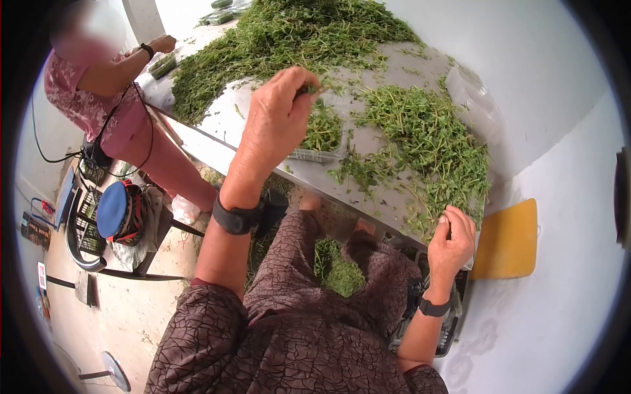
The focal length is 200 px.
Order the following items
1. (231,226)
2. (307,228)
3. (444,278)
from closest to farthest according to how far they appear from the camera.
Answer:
(231,226)
(444,278)
(307,228)

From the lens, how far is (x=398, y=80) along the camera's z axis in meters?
0.437

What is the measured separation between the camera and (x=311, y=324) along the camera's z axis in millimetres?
268

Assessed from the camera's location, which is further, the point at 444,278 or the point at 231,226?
the point at 444,278

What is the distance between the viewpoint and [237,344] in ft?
0.552

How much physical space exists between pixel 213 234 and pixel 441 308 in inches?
14.06

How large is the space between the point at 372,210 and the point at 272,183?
729 millimetres

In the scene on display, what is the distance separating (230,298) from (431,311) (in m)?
0.309

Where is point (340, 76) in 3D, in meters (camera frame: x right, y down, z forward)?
(0.043, -0.295, 0.429)

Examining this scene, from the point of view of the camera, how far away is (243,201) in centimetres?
19.4

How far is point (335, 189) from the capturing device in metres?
0.321

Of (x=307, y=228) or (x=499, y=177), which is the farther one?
(x=499, y=177)

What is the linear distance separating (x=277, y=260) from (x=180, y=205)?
868 mm

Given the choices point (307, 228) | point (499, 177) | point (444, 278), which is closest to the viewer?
point (444, 278)

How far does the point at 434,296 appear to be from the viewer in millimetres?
265

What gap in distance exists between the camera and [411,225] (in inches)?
12.11

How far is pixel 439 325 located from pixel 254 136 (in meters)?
0.403

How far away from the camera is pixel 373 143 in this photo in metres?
0.366

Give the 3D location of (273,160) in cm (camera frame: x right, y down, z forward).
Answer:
(-4.8, -3.6, 18.9)

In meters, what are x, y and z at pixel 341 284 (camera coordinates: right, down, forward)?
(0.091, 0.427, 0.929)

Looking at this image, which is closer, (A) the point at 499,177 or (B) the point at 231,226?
(B) the point at 231,226

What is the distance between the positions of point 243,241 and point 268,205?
56mm

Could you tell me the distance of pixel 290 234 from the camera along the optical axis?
1.488 ft
